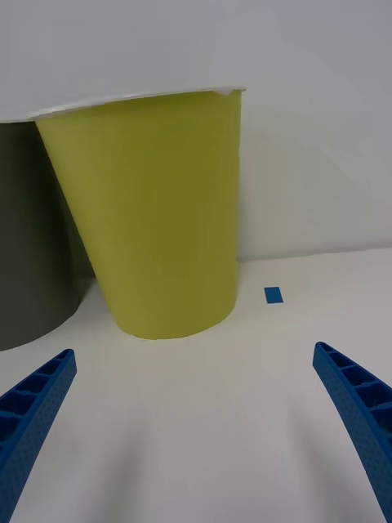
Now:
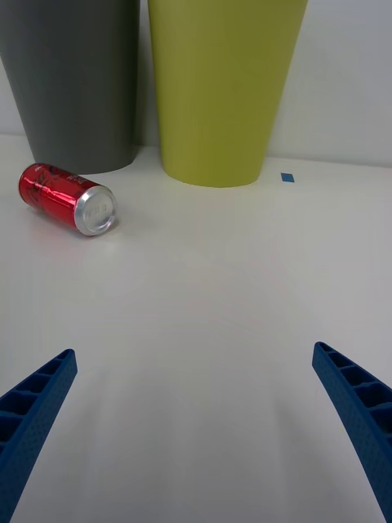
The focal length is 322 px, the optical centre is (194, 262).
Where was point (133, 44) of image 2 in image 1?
[43, 187]
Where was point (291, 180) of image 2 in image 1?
[279, 298]
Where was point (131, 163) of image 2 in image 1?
[74, 312]
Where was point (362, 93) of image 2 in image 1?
[339, 174]
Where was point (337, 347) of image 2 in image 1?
out of view
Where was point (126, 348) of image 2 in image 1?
out of view
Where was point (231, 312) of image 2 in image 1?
out of view
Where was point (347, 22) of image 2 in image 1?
[299, 107]
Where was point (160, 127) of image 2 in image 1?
[95, 273]
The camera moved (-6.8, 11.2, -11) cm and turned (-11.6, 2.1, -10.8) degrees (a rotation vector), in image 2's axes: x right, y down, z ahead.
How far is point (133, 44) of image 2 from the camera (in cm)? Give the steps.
In image 1: (43, 187)
Lens distortion: small
With the camera's turn undone = (43, 187) rotated by (11.6, -2.1, 10.8) degrees = (40, 80)
Disparity in x = 40 - 133 = -93 px
Pixels from centre = 40 - 194 = -154 px
Depth = (focal length * move right - pixels from centre * move ahead) / disparity = (322 * (-6.8) - (-154) * (-11)) / (-93) = (-2189.6 - 1694) / (-93) = -3883.6 / (-93) = 41.8 cm
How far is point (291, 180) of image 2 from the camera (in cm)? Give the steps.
In image 1: (279, 298)
Lens distortion: small
With the camera's turn undone = (279, 298) rotated by (11.6, -2.1, 10.8) degrees = (264, 247)
Disparity in y = 247 - 180 = 67 px
Pixels from centre = 247 - 262 = -15 px
Depth = (focal length * move down - pixels from centre * move ahead) / disparity = (322 * 11.2 - (-15) * (-11)) / 67 = (3606.4 - 165) / 67 = 3441.4 / 67 = 51.4 cm
